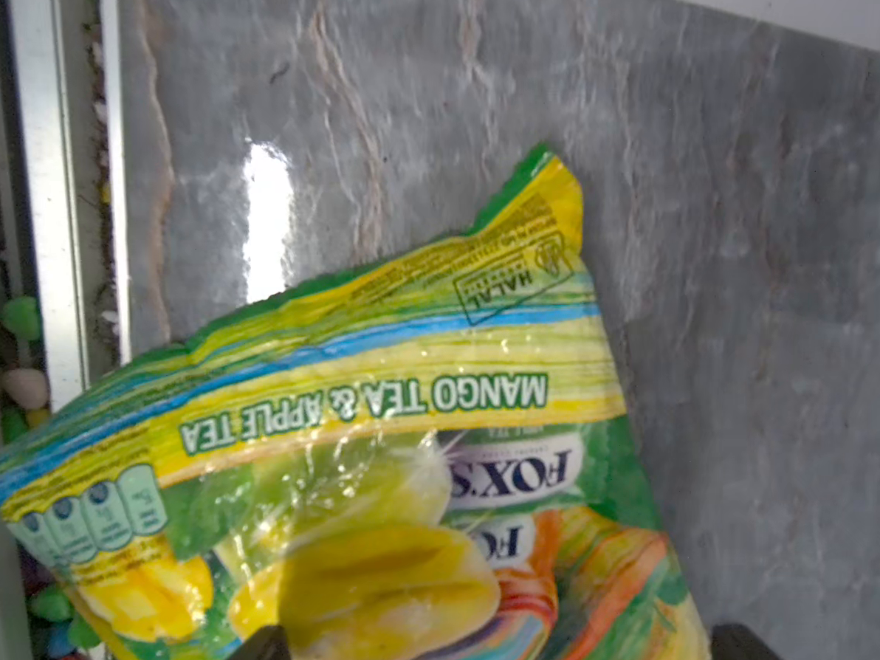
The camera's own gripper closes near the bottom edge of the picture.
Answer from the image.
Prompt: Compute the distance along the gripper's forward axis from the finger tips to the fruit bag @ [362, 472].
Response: 0.011 m

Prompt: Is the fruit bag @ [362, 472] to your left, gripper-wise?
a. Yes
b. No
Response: a. Yes

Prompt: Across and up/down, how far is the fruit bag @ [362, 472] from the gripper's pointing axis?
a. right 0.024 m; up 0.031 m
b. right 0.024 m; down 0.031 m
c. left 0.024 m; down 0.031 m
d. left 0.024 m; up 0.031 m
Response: d. left 0.024 m; up 0.031 m

